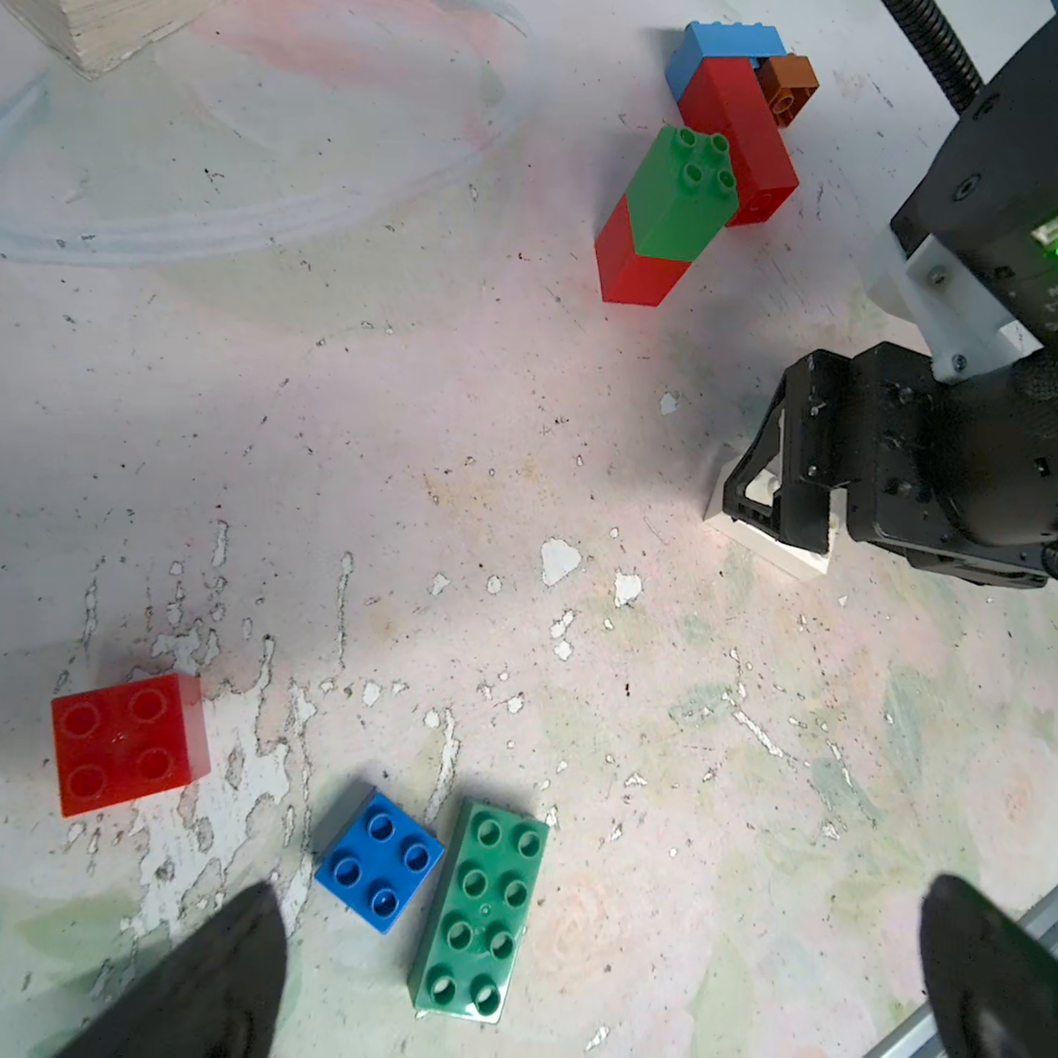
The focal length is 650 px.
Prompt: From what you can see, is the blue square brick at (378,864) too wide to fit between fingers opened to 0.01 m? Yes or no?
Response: yes

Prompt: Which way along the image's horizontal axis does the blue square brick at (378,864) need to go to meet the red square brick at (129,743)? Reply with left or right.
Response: left

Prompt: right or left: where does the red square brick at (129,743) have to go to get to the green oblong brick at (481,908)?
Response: right

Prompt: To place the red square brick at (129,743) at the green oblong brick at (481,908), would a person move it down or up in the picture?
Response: down

